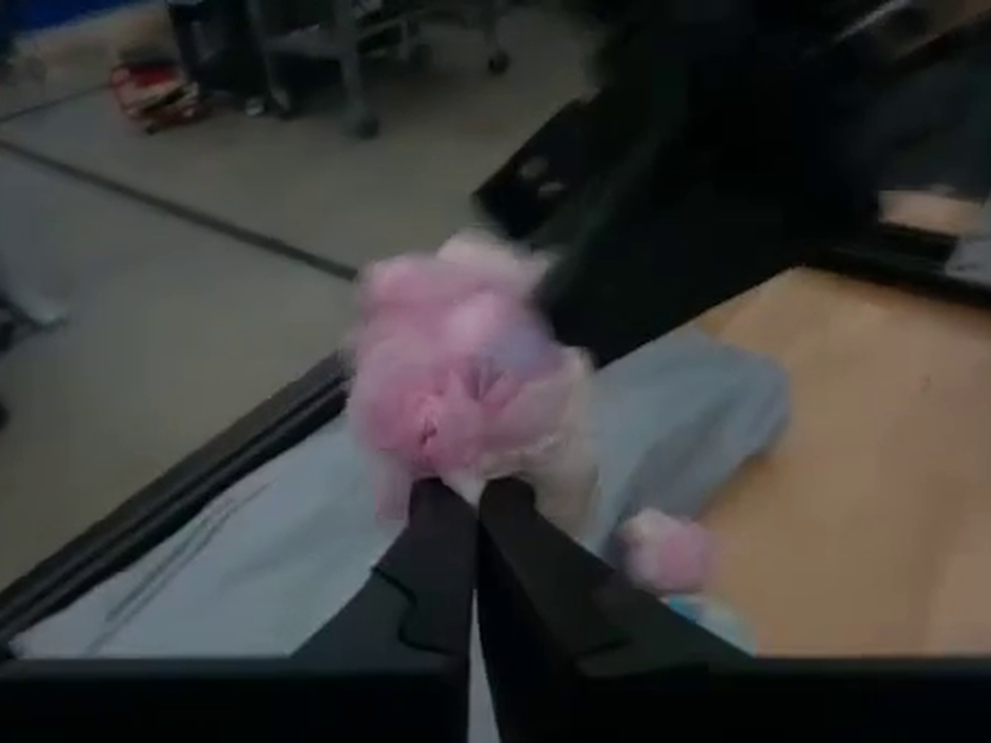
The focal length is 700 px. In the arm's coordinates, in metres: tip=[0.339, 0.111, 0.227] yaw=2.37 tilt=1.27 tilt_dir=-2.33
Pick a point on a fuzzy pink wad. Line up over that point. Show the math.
Fuzzy pink wad: pixel (462, 373)
Going straight down, the gripper lands: below the picture
Offset right in the picture ≈ -0.001 m
Offset up in the picture ≈ 0.021 m
Picture right, in the arm's axes = (cos(yaw), sin(yaw)) = (cos(2.37), sin(2.37)) = (-0.717, 0.697)
Picture up, in the arm's axes = (-sin(yaw), cos(yaw)) = (-0.697, -0.717)
Move = offset right × picture right + offset up × picture up = -0.001 × (-0.717, 0.697) + 0.021 × (-0.697, -0.717) = (-0.014, -0.016) m
New position = tip + move = (0.339, 0.111) + (-0.014, -0.016) = (0.325, 0.095) m
Distance to move = √((-0.014)² + (-0.016)²) = 0.021 m
Lined up before the move (within 0.02 m)? 0.021 ≥ 0.02, so no
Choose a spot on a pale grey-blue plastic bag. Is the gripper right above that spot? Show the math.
Pale grey-blue plastic bag: pixel (259, 540)
Going straight down, the gripper lands: below the picture
Offset right in the picture ≈ -0.108 m
Offset up in the picture ≈ 0.187 m
Picture right, in the arm's axes = (cos(yaw), sin(yaw)) = (cos(2.37), sin(2.37)) = (-0.717, 0.697)
Picture up, in the arm's axes = (-sin(yaw), cos(yaw)) = (-0.697, -0.717)
Move = offset right × picture right + offset up × picture up = -0.108 × (-0.717, 0.697) + 0.187 × (-0.697, -0.717) = (-0.053, -0.209) m
New position = tip + move = (0.339, 0.111) + (-0.053, -0.209) = (0.286, -0.098) m
Distance to move = √((-0.053)² + (-0.209)²) = 0.216 m
Lined up (within 0.02 m)? 0.216 ≥ 0.02, so no
